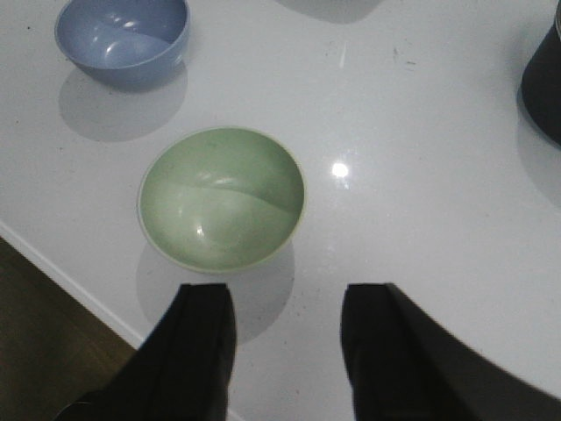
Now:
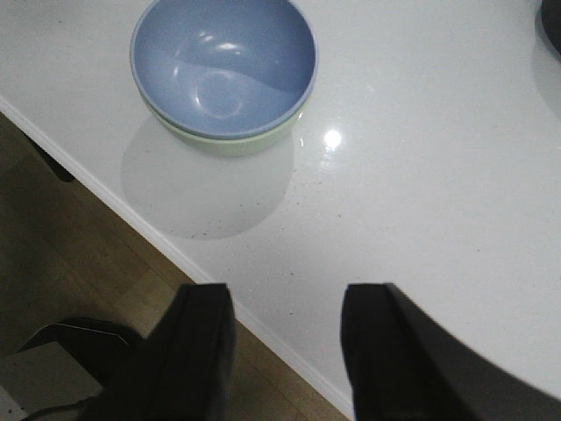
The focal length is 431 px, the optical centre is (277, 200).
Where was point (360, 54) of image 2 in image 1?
[347, 154]
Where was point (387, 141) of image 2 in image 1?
[380, 243]
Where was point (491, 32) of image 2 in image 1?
[473, 117]
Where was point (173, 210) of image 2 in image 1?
hidden
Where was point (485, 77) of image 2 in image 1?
[471, 166]
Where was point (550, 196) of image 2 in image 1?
[548, 287]
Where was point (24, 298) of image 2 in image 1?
[45, 375]
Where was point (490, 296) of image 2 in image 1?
hidden
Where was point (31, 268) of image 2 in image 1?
[51, 344]
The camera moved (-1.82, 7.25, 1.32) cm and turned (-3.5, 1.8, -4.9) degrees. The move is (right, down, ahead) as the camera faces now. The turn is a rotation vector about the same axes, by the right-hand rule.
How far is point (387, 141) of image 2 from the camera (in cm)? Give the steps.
Match in image 1: (380, 243)
Lens distortion: small
Corrected for the turn = (380, 243) rotated by (3.5, -1.8, 4.9) degrees = (362, 224)
Shift in y = 224 - 141 = 83 px
Pixels from centre = 224 - 200 = 24 px
Depth = (focal length × move down - pixels from centre × move ahead) / shift = (431 × 7.25 - 24 × 1.32) / 83 = (3124.75 - 31.68) / 83 = 3093.07 / 83 = 37.3 cm
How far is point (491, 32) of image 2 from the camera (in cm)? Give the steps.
Match in image 1: (473, 117)
Lens distortion: small
Corrected for the turn = (473, 117) rotated by (3.5, -1.8, 4.9) degrees = (467, 107)
Shift in y = 107 - 32 = 75 px
Pixels from centre = 107 - 200 = -93 px
Depth = (focal length × move down - pixels from centre × move ahead) / shift = (431 × 7.25 - (-93) × 1.32) / 75 = (3124.75 - (-122.76)) / 75 = 3247.51 / 75 = 43.3 cm
